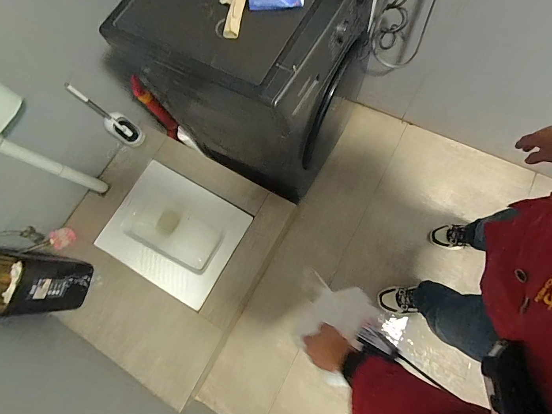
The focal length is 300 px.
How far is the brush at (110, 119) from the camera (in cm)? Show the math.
Edge pixels: (64, 84), (141, 143)
Real size across the line of sight ~ 42.0 cm
Size in the image = sqrt((141 - 64)**2 + (143 - 84)**2) = 97 px
Depth = focal length * real size / size in the image = 300 * 42.0 / 97 = 129.9 cm
